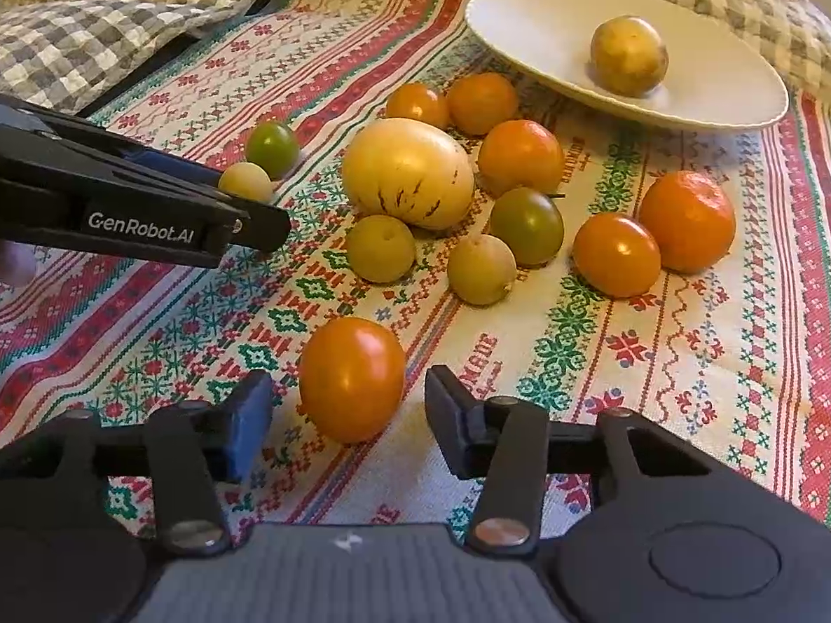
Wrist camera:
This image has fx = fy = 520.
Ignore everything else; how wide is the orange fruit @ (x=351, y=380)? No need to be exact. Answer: 3 cm.
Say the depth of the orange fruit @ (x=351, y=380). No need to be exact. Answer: 15 cm.
